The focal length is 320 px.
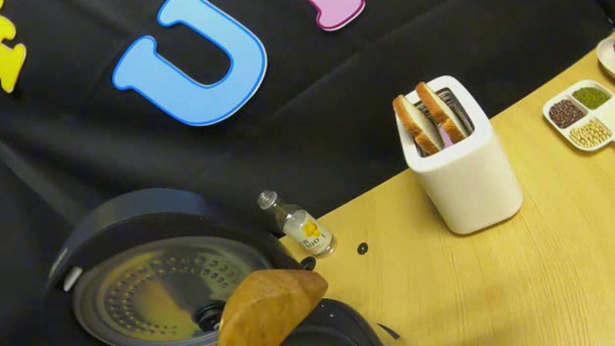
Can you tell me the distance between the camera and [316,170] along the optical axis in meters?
0.76

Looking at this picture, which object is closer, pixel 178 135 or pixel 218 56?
pixel 218 56

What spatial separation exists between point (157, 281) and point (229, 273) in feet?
0.20

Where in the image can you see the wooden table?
(548, 308)

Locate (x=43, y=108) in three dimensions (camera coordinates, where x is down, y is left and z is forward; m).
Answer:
(-0.217, 0.646, 0.575)

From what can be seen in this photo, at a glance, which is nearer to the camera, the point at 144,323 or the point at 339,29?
the point at 144,323

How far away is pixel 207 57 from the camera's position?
605 millimetres

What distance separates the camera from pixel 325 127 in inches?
27.47

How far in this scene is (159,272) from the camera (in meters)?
0.22

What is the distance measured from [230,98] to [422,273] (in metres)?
0.54

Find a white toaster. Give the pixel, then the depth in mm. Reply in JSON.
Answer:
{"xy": [471, 176], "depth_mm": 364}

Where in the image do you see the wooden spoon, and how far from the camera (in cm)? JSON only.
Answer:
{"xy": [260, 323], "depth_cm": 10.5}

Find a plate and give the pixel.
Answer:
(609, 57)

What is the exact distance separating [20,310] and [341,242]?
0.99m

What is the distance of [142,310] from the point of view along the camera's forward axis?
0.22 meters

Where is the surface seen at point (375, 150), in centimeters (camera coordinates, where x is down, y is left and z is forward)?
(-6.2, -15.9, 72.4)

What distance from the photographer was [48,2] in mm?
467

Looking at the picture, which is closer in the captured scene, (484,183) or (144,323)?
(144,323)

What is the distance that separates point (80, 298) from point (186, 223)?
0.386 feet

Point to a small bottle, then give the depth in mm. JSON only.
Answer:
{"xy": [300, 225], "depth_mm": 598}

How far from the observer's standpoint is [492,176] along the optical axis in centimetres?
35.9

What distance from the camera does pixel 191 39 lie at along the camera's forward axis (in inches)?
22.82
